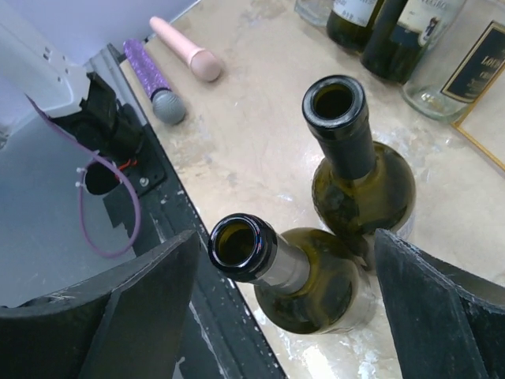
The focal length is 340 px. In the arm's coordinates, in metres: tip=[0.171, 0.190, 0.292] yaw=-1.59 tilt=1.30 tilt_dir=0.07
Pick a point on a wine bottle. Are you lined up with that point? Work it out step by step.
Wine bottle: at (314, 295)
Going straight down, the gripper lands at: (286, 258)
Offset right in the picture ~ -0.005 m (measured in the arm's xy plane; from this camera angle, the point appears right of the landing spot)
Offset up in the picture ~ -0.004 m
Picture right, in the arm's axes = (cos(yaw), sin(yaw)) = (cos(-1.59), sin(-1.59)) = (-0.019, -1.000)
Picture up, in the arm's axes = (-sin(yaw), cos(yaw)) = (1.000, -0.019)
Move = offset right * picture right + offset up * picture up = -0.005 * (-0.019, -1.000) + (-0.004) * (1.000, -0.019) = (-0.004, 0.005) m
Target = tip + move = (0.171, 0.190) + (-0.004, 0.005) = (0.167, 0.195) m
Length of the move = sqrt((-0.004)**2 + 0.005**2) = 0.006 m
Lined up (within 0.02 m)? 0.006 < 0.02, so yes
